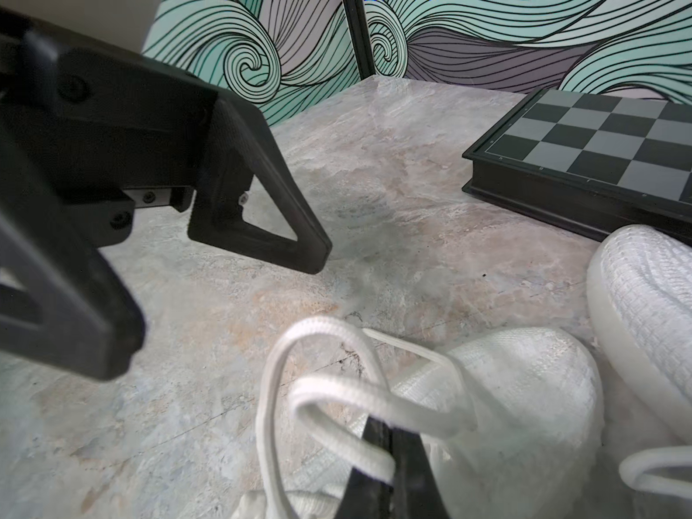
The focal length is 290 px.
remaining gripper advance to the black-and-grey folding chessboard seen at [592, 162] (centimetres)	18.2
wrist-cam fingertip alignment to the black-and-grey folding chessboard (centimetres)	right by 16.4, up by 4.7
